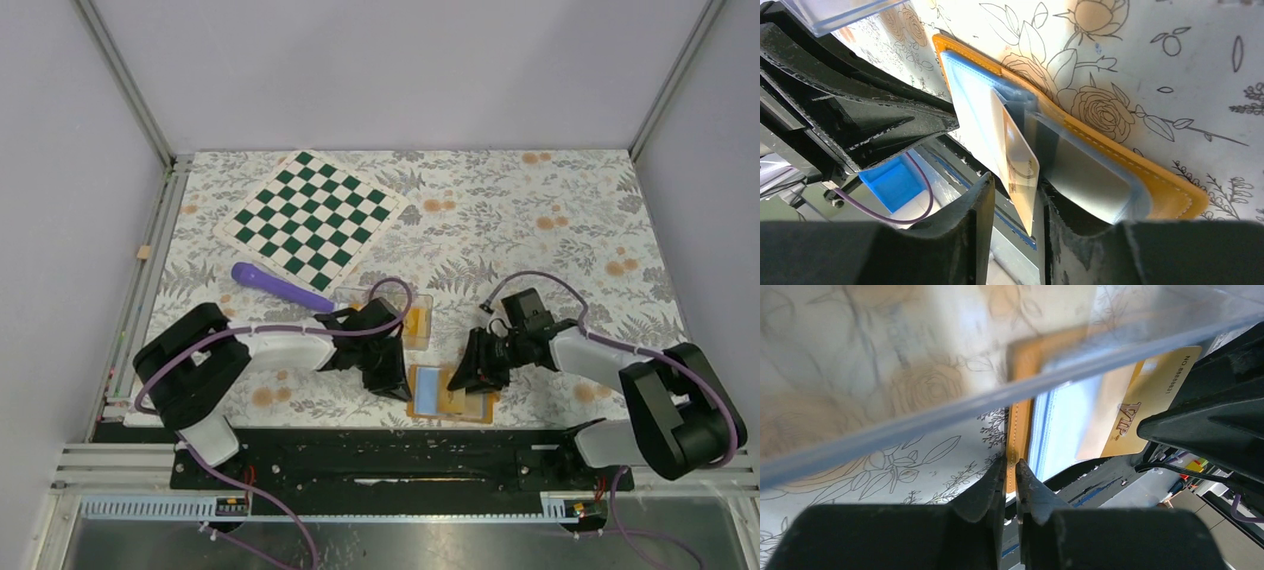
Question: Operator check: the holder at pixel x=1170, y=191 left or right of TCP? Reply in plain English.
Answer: Right.

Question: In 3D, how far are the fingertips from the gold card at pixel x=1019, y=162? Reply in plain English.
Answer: Around 11 mm, I'd say.

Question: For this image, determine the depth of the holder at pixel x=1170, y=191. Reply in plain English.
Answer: 95 mm or so.

